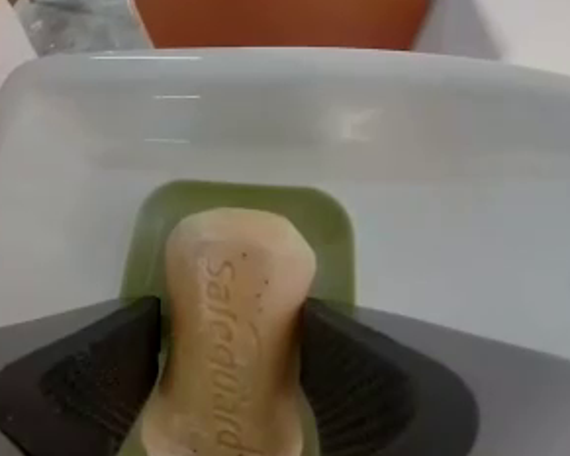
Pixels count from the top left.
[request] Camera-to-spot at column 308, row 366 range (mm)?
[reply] approx. 102 millimeters
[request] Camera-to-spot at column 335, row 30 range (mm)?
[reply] approx. 612 millimeters
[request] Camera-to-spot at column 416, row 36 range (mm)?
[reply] approx. 659 millimeters
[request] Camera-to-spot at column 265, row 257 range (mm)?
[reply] approx. 96 millimeters
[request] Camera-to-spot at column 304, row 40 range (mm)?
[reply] approx. 625 millimeters
